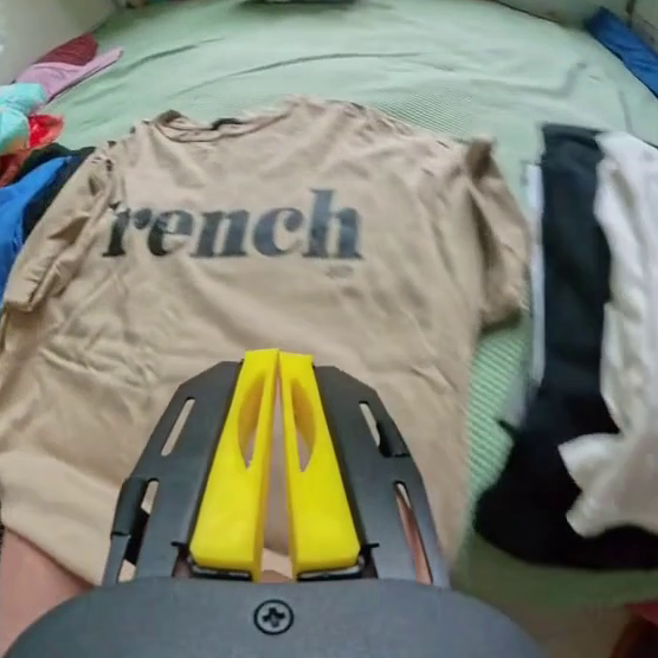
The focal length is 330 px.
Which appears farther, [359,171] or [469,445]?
[359,171]

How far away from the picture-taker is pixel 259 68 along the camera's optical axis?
1.678ft

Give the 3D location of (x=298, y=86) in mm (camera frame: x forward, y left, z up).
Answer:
(464, 37, 396)

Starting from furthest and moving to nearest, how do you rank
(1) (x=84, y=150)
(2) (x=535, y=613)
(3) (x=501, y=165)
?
(1) (x=84, y=150)
(3) (x=501, y=165)
(2) (x=535, y=613)

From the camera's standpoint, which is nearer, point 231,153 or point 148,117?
point 231,153

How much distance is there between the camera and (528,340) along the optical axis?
27.3 centimetres

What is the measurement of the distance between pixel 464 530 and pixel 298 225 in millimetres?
328

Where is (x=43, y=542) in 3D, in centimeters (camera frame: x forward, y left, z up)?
(19.4, 27.2, -20.1)

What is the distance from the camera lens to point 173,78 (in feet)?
1.763

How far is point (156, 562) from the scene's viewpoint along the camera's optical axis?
0.048 metres

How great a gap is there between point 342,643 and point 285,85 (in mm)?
629

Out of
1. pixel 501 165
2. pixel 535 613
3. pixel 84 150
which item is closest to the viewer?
pixel 535 613

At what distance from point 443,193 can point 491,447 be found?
25.7cm

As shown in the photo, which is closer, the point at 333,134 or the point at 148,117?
the point at 333,134

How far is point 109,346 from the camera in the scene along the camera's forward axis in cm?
30.6

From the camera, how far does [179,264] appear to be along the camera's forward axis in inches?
13.25

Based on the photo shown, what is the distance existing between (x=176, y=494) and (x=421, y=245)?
0.309 m

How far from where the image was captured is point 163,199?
14.42 inches

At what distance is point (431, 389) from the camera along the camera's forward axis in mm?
265

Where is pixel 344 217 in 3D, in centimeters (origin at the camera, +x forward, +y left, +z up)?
(34.5, -1.9, 11.9)

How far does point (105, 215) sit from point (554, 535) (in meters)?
0.563

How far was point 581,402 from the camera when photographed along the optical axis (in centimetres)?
18.3

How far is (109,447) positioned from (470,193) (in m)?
0.460
